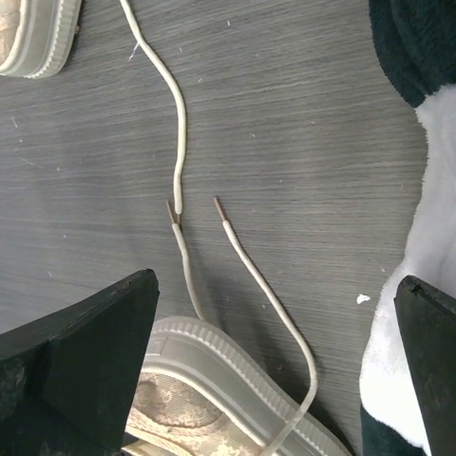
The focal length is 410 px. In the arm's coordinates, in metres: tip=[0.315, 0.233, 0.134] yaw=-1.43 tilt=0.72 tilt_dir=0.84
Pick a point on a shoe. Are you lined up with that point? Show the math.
Shoe: pixel (9, 37)
Spot straight below the gripper: (376, 204)
Error right in the image ≈ -0.245 m
Error up in the image ≈ 0.100 m
Image right, in the arm's axes = (cos(yaw), sin(yaw)) = (cos(-1.43), sin(-1.43)) = (0.140, -0.990)
Image up, in the arm's axes = (-sin(yaw), cos(yaw)) = (0.990, 0.140)
Move = error right * image right + error up * image up = -0.245 * (0.140, -0.990) + 0.100 * (0.990, 0.140) = (0.065, 0.257) m
Goal = tip + move = (0.315, 0.233) + (0.065, 0.257) = (0.380, 0.490) m
Distance to move = sqrt(0.065^2 + 0.257^2) = 0.265 m
Lined up (within 0.02 m)? 0.265 >= 0.02, so no
